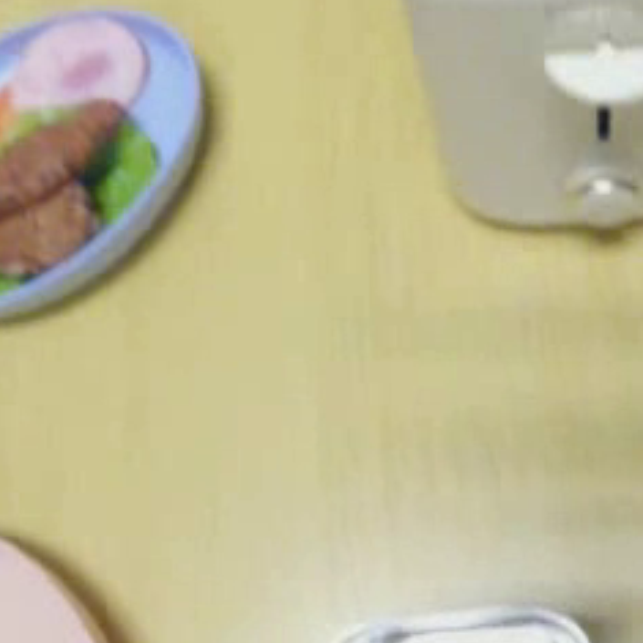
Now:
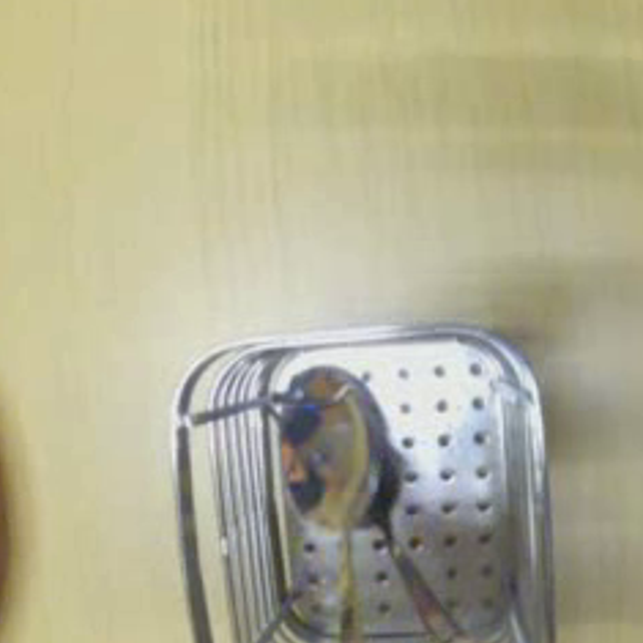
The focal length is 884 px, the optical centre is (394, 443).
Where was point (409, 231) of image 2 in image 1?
[496, 538]
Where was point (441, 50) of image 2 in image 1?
[517, 380]
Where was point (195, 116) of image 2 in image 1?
[321, 440]
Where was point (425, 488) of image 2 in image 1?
out of view
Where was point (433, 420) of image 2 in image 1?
out of view
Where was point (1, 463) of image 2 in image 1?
out of view
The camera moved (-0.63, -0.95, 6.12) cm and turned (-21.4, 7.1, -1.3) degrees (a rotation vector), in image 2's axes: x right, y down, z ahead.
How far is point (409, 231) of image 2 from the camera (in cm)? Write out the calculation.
Same point in image 1: (496, 538)
Lens distortion: too large to triangulate
Depth by eye: about 27.1 cm
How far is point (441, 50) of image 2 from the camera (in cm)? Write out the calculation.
Same point in image 1: (517, 380)
Lens distortion: too large to triangulate
Depth by eye: about 26.4 cm
